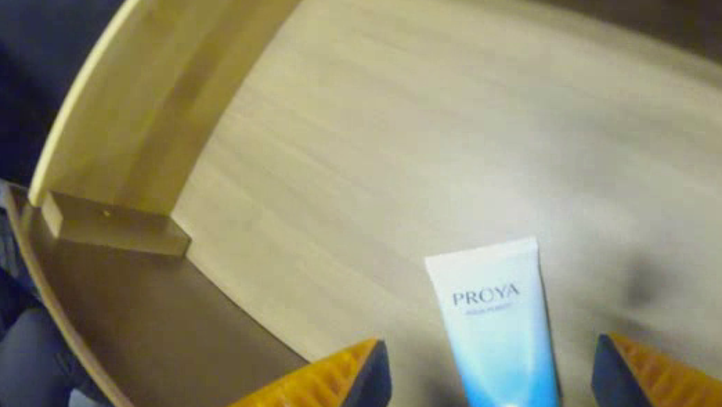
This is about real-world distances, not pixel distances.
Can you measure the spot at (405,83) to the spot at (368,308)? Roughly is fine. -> around 13 cm
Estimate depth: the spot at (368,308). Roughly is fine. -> around 21 cm
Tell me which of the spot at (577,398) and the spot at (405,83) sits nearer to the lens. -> the spot at (577,398)
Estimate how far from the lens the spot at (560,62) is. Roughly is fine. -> around 19 cm
